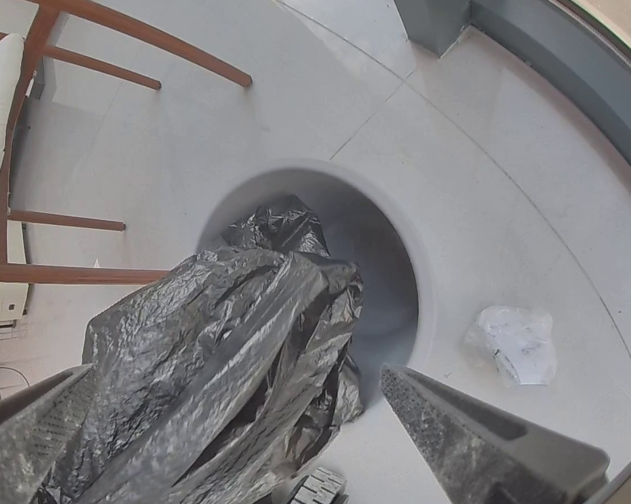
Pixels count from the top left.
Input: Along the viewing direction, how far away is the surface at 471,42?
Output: 329 millimetres.
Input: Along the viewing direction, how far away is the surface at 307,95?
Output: 436 millimetres.
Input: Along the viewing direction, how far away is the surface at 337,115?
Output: 418 millimetres.
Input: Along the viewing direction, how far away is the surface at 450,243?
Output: 368 millimetres.
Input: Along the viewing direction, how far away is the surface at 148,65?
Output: 625 millimetres.
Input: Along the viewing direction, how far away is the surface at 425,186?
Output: 377 millimetres.
